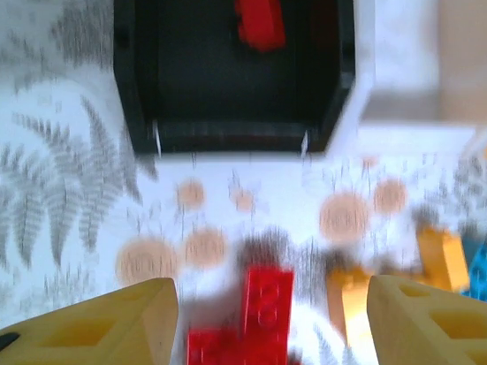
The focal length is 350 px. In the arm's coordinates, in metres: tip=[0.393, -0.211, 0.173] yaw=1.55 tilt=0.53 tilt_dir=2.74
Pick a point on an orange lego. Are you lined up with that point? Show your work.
Orange lego: at (441, 248)
Going straight down, the gripper lands at: (225, 221)
Offset right in the picture ≈ 0.153 m
Offset up in the picture ≈ -0.024 m
Picture right, in the arm's axes = (cos(yaw), sin(yaw)) = (cos(1.55), sin(1.55)) = (0.021, 1.000)
Picture up, in the arm's axes = (-sin(yaw), cos(yaw)) = (-1.000, 0.021)
Move = offset right · picture right + offset up · picture up = 0.153 · (0.021, 1.000) + (-0.024) · (-1.000, 0.021) = (0.027, 0.152) m
Goal = tip + move = (0.393, -0.211) + (0.027, 0.152) = (0.420, -0.059) m
Length of the move = √(0.027² + 0.152²) = 0.154 m
Lined up (within 0.02 m)? 0.154 ≥ 0.02, so no
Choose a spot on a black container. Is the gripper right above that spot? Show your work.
Black container: at (213, 94)
Going straight down, the gripper lands at: (225, 221)
Offset right in the picture ≈ -0.008 m
Offset up in the picture ≈ 0.090 m
Picture right, in the arm's axes = (cos(yaw), sin(yaw)) = (cos(1.55), sin(1.55)) = (0.021, 1.000)
Picture up, in the arm's axes = (-sin(yaw), cos(yaw)) = (-1.000, 0.021)
Move = offset right · picture right + offset up · picture up = -0.008 · (0.021, 1.000) + 0.090 · (-1.000, 0.021) = (-0.090, -0.006) m
Goal = tip + move = (0.393, -0.211) + (-0.090, -0.006) = (0.303, -0.217) m
Length of the move = √((-0.090)² + (-0.006)²) = 0.090 m
Lined up (within 0.02 m)? 0.090 ≥ 0.02, so no
